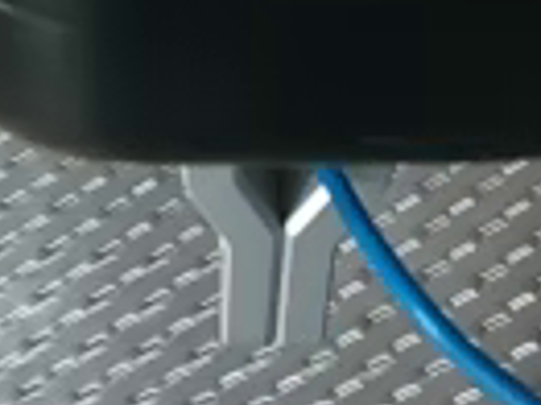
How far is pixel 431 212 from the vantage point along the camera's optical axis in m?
0.474

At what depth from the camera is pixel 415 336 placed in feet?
1.457

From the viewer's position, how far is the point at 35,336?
0.445 m

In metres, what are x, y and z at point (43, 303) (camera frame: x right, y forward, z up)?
(-0.083, 0.452, -0.037)

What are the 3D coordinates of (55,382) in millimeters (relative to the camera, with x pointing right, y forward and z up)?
(-75, 434, -63)

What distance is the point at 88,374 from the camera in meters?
0.436

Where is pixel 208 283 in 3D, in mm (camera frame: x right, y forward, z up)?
(-23, 457, -29)

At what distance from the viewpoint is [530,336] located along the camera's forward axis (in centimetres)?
44.8

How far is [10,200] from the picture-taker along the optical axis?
47.9cm

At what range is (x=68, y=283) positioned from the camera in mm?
460

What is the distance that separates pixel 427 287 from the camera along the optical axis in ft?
1.491

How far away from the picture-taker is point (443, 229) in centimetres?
47.0
